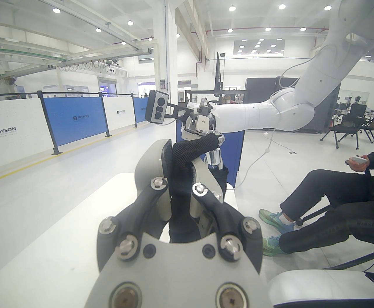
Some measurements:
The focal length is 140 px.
<question>What distance is the point at (56, 180) from the camera at?</question>
<answer>1.77 m.</answer>
<question>Measure the straight-line distance from the point at (146, 86) to the point at (85, 259).</question>
<answer>6.73 m.</answer>
<question>Work out which of the point at (138, 41) and the point at (289, 187) is closer to the camera.</question>
<answer>The point at (289, 187).</answer>
